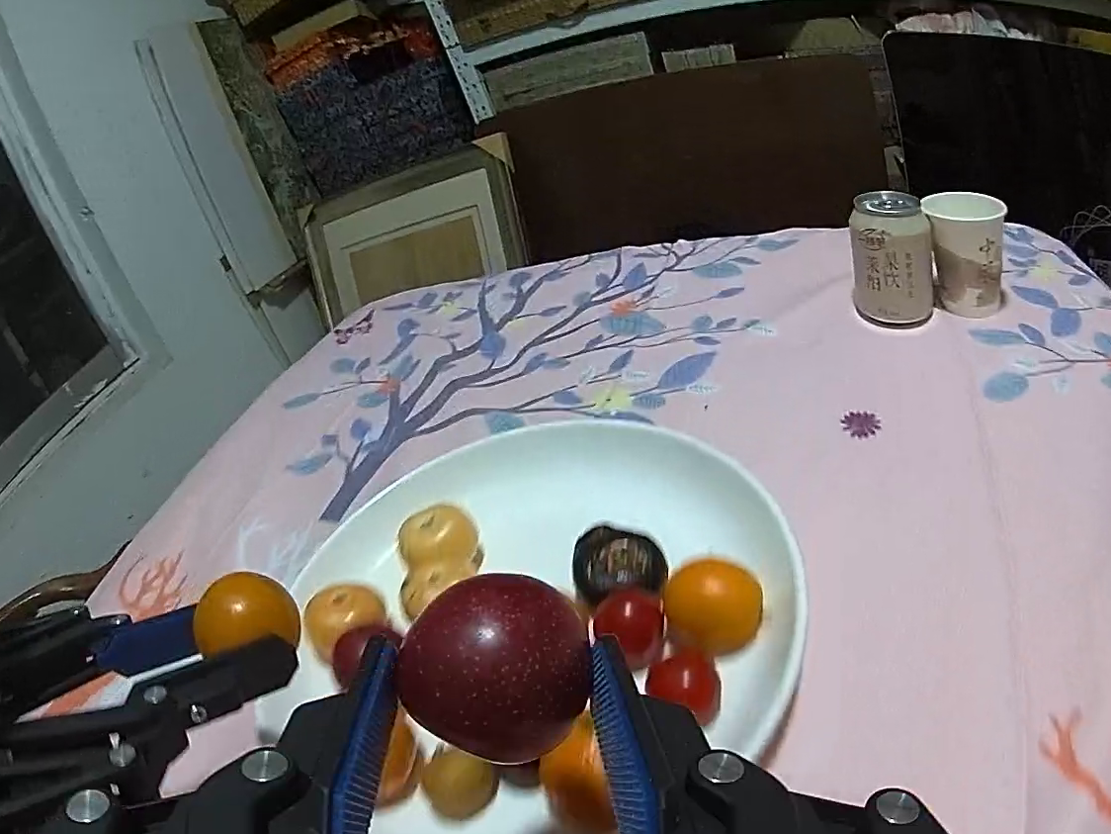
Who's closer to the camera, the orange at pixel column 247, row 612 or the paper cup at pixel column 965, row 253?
orange
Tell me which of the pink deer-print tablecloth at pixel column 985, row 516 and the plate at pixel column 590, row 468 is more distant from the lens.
plate
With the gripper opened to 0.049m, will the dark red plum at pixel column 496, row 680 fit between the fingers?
yes
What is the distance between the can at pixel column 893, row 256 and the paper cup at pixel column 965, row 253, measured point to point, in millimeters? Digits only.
63
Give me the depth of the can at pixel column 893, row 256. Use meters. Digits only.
0.335
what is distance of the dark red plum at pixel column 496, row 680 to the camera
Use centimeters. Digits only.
10.6
